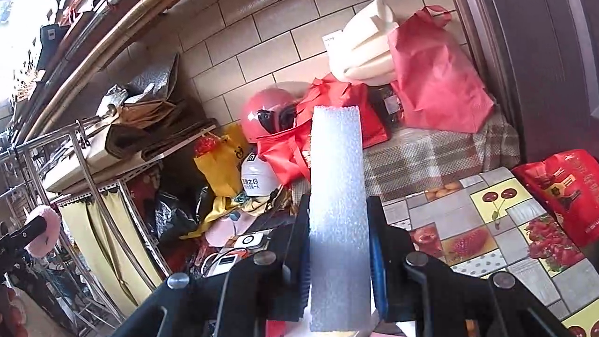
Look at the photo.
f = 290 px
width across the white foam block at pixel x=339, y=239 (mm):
22
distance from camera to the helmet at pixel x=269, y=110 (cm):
100.7
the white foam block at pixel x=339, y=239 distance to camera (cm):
10.1
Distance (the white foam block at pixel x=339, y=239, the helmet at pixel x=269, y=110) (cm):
94.6
